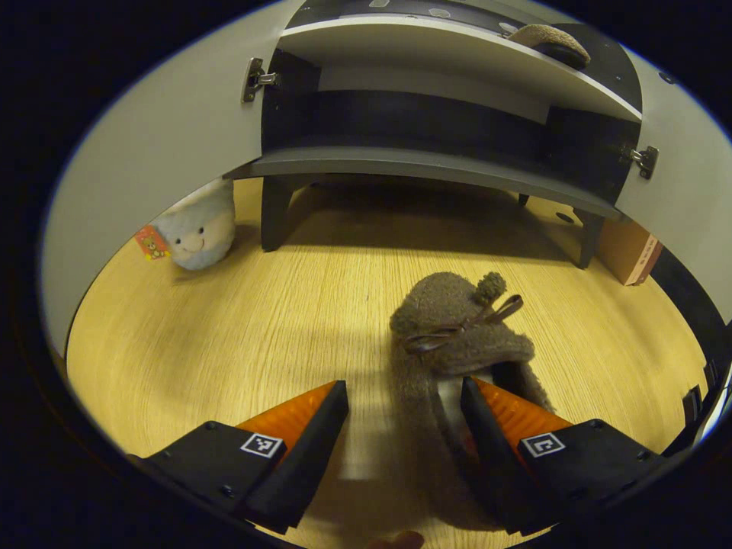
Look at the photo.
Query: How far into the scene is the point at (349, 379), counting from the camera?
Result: 0.167m
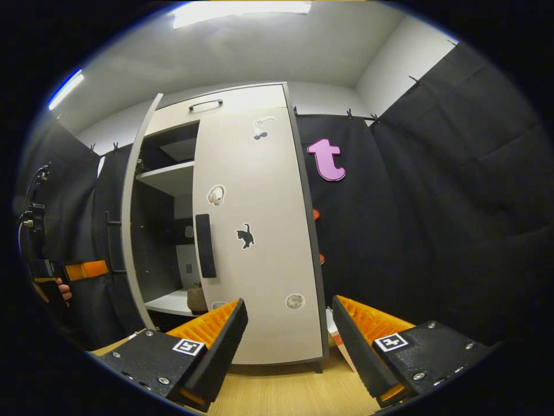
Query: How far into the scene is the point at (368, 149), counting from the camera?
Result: 0.935m
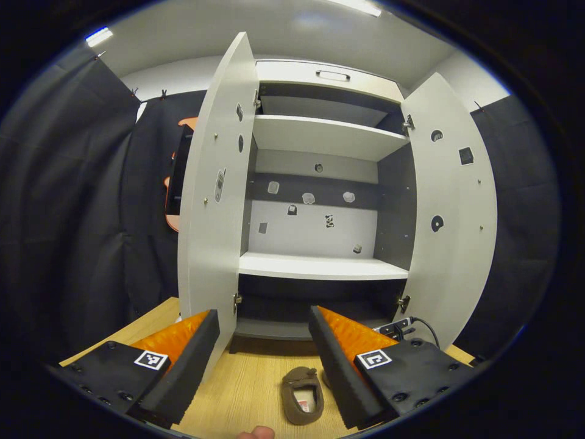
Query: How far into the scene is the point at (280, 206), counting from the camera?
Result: 0.753m
